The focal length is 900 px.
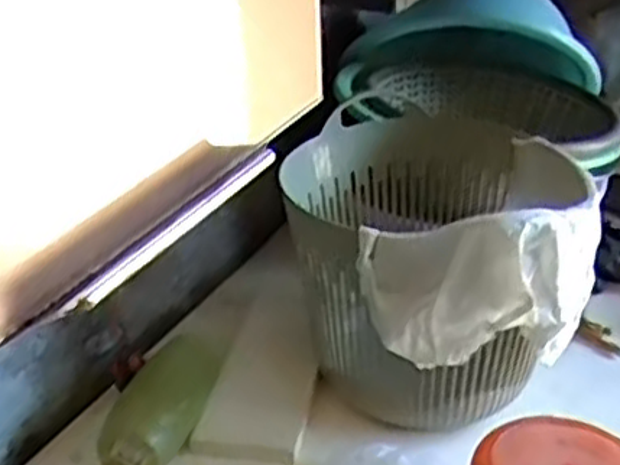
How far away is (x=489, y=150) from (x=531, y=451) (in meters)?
0.33

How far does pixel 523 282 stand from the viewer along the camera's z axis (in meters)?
0.68

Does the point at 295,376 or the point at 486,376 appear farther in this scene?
the point at 295,376

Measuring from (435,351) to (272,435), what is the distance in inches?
8.59

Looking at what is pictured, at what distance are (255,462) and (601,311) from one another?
1.396 ft

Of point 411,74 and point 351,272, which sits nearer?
point 351,272

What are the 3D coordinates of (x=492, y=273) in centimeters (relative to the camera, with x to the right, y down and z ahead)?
(14.0, 3.2, 69.3)

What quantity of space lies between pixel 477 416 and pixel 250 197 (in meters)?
0.38

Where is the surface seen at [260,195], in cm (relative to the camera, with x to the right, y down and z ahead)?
(-5.6, -4.2, 103.6)

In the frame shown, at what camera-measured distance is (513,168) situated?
35.18 inches

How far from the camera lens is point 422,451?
31.45 inches

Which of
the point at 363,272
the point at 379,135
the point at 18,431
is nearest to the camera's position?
the point at 363,272

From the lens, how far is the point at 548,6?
3.622 feet

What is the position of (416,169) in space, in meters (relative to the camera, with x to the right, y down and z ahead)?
(0.113, -0.066, 0.955)

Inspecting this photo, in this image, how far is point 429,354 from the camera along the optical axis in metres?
0.73

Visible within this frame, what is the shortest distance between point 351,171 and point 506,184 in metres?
0.16

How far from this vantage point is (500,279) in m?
0.69

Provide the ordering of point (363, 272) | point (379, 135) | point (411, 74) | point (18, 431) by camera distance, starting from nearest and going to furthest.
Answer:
1. point (363, 272)
2. point (18, 431)
3. point (379, 135)
4. point (411, 74)

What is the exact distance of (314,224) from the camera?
770 mm

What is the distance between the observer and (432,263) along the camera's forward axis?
71.2cm

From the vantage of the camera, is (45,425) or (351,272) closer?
(351,272)

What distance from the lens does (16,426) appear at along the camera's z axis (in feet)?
2.68

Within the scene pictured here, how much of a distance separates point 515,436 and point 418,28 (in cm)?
69.7
